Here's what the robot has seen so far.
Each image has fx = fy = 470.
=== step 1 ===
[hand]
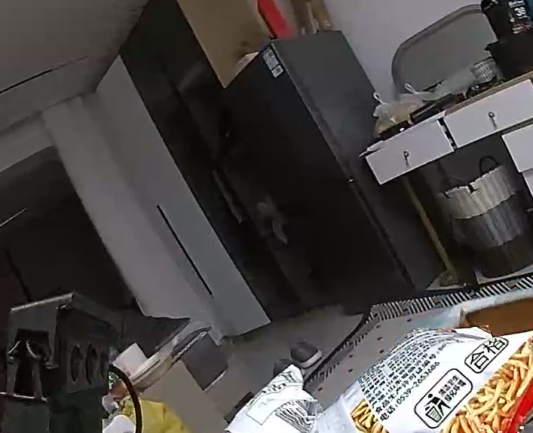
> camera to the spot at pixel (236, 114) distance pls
9.4 ft.
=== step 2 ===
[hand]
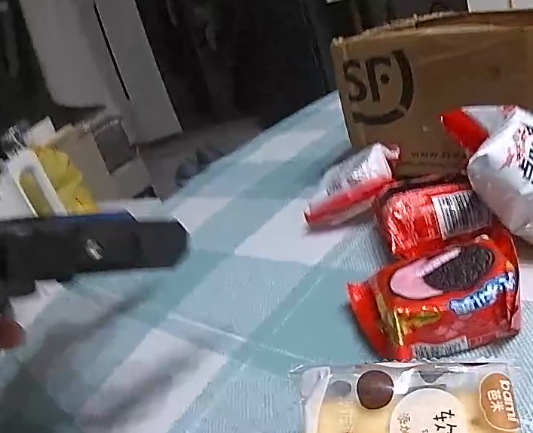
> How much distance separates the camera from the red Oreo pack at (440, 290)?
0.6 ft.
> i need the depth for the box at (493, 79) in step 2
0.9 ft.
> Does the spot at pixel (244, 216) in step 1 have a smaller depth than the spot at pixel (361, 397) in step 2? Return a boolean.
False
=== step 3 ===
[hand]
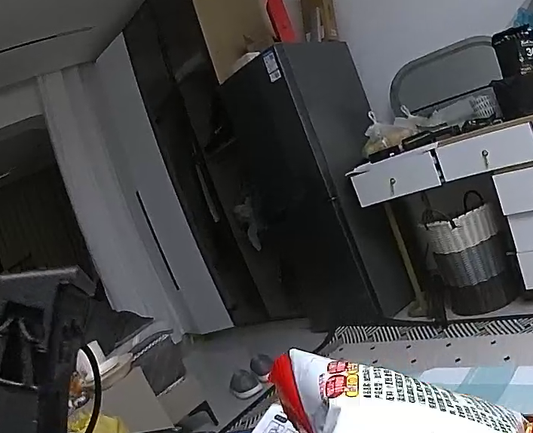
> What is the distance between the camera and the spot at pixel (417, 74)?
7.8 ft.
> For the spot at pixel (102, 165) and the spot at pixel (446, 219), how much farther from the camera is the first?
6.5 ft.
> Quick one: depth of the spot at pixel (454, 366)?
5.4 ft.
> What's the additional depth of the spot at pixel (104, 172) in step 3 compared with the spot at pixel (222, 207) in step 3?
2.5 ft.
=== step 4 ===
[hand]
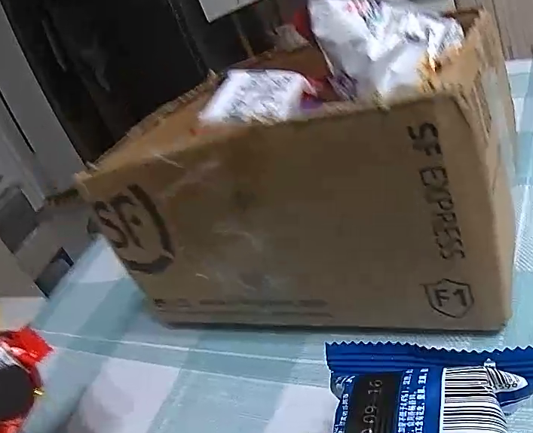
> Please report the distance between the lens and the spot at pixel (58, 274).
6.7 ft.
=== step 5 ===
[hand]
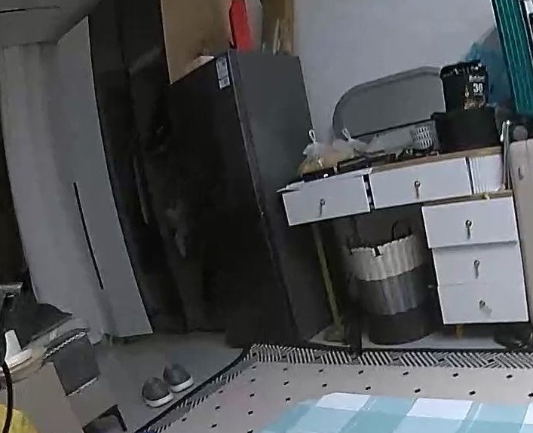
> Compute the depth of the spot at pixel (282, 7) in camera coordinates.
8.8 ft.
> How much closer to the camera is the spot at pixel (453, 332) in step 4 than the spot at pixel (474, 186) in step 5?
5.1 ft.
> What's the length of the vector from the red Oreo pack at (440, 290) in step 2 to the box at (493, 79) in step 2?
0.5 ft.
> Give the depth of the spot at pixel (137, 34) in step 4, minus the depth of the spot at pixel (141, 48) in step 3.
-3.6 ft.
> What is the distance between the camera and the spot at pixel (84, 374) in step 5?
6.4 ft.
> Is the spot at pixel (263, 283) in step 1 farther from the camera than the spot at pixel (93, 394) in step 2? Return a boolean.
True
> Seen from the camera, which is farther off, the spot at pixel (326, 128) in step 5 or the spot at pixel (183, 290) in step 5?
The spot at pixel (183, 290) in step 5.
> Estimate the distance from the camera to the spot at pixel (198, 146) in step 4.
0.6 ft.
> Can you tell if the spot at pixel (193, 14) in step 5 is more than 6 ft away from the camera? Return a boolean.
True
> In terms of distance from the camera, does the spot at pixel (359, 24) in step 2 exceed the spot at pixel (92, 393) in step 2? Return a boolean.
True
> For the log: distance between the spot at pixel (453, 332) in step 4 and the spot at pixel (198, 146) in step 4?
0.5 ft.
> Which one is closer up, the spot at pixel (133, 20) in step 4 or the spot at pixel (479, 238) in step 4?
The spot at pixel (479, 238) in step 4.
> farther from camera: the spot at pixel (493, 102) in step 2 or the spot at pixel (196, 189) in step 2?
The spot at pixel (196, 189) in step 2.
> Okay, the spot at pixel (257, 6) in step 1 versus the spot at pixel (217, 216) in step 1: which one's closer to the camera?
The spot at pixel (257, 6) in step 1.
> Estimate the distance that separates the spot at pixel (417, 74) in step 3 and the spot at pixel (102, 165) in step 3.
9.2 ft.
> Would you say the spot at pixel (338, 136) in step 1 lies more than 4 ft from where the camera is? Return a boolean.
True
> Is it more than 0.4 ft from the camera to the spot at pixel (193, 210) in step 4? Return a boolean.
True
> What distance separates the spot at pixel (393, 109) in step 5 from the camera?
7.7 ft.
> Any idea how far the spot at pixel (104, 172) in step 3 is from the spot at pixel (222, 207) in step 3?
4.7 ft.
